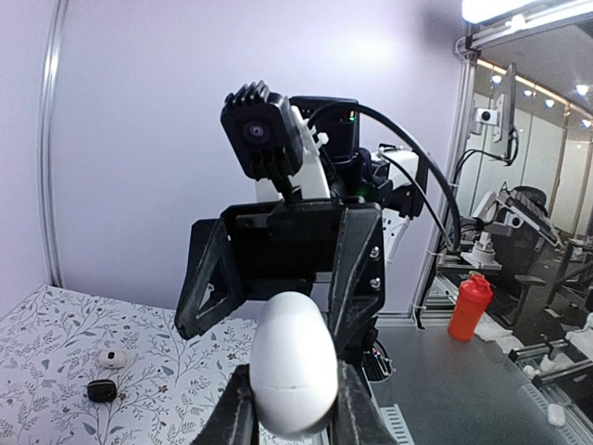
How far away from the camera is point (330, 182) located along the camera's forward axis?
0.263m

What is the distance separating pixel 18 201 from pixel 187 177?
442 mm

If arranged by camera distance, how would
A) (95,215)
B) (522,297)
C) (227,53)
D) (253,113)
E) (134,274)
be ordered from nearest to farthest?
(253,113) < (227,53) < (95,215) < (134,274) < (522,297)

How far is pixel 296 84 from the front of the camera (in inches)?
25.34

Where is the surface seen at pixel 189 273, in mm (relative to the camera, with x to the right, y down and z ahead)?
(-58, 31, 169)

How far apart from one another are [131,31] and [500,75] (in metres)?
0.865

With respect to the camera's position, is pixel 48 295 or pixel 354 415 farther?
pixel 48 295

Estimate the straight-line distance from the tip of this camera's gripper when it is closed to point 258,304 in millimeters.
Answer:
691

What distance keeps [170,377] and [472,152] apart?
2.641ft

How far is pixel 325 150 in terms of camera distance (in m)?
0.256

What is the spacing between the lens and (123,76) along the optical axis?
60.7cm

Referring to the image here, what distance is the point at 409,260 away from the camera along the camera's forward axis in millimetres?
779

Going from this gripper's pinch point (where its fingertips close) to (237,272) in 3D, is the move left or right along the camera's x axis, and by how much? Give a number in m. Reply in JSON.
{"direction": "left", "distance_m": 0.040}

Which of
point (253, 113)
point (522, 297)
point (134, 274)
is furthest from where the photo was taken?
point (522, 297)

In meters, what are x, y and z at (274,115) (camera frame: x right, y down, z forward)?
(-0.010, -0.053, 0.156)

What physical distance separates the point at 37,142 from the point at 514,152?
3.493 feet

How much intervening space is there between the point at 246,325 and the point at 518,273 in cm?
176.4

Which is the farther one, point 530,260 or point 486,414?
point 530,260

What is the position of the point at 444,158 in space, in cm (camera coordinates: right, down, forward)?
(37.0, -14.5, 70.7)

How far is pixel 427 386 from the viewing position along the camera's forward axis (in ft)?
1.801

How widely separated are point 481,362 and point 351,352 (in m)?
0.368

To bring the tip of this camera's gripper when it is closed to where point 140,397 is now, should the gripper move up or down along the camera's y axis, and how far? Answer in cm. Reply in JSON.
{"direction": "down", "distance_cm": 25.3}

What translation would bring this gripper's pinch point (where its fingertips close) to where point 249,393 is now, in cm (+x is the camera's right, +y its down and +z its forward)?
(-1.2, -0.5, -1.8)

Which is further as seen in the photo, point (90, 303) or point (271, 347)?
point (90, 303)

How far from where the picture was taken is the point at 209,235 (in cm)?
18.8

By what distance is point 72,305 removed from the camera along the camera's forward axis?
62.7 cm

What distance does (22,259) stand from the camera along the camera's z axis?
58.3 centimetres
